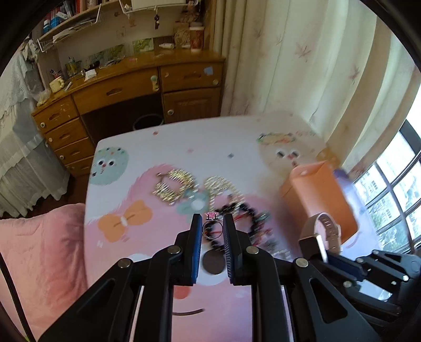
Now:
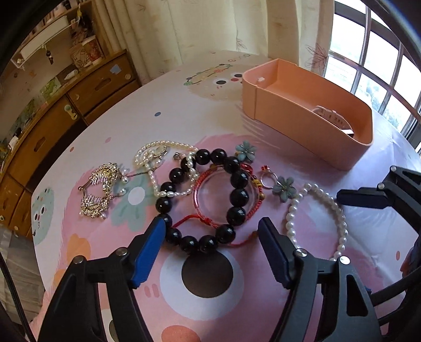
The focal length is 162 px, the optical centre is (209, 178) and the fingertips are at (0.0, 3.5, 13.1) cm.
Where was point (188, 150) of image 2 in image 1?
[238, 197]
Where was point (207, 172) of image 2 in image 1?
[242, 216]
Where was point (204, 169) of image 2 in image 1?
[241, 213]
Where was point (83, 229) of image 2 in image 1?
[151, 201]
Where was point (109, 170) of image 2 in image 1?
[187, 179]
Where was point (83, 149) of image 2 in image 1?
[166, 140]
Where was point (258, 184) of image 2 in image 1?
[261, 235]
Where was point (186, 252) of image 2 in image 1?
[212, 247]
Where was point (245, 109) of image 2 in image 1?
[282, 188]
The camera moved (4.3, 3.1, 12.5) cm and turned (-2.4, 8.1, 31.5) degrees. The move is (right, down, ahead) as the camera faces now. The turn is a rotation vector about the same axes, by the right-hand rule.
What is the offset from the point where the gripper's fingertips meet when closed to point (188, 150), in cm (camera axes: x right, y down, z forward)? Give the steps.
In image 1: (238, 197)
Lens distortion: small
With the camera's turn undone = (238, 197) rotated by (2.4, -8.1, -31.5) degrees = (220, 179)
Disparity in x = 220 − 188 = 32 px
Pixels from centre = 220 − 209 = 11 px
Depth = (focal length × move right − pixels from centre × move ahead) ÷ disparity = (162 × 4.3 − 11 × 12.5) ÷ 32 = (696.6 − 137.5) ÷ 32 = 559.1 ÷ 32 = 17.5 cm
Right of the camera = (x − centre x) × depth ÷ focal length = (188 − 209) × 17.5 ÷ 162 = -2.3 cm
Down from the camera = (y − centre y) × depth ÷ focal length = (150 − 178) × 17.5 ÷ 162 = -3.0 cm
From the fingertips = (right, down, depth) − fingertips = (-2.3, -3.0, 17.5) − (0.0, 3.5, 13.1) = (-2.3, -6.5, 4.4) cm
Between the fingers? no
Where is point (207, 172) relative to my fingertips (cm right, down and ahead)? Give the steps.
In image 1: (242, 216)
Lens distortion: too large to triangulate
Depth by eye ≈ 15.1 cm
Right of the camera = (x − centre x) × depth ÷ focal length = (207 − 209) × 15.1 ÷ 162 = -0.2 cm
Down from the camera = (y − centre y) × depth ÷ focal length = (172 − 178) × 15.1 ÷ 162 = -0.6 cm
From the fingertips = (right, down, depth) − fingertips = (-0.2, -0.6, 15.1) − (0.0, 3.5, 13.1) = (-0.2, -4.1, 2.0) cm
Between the fingers? no
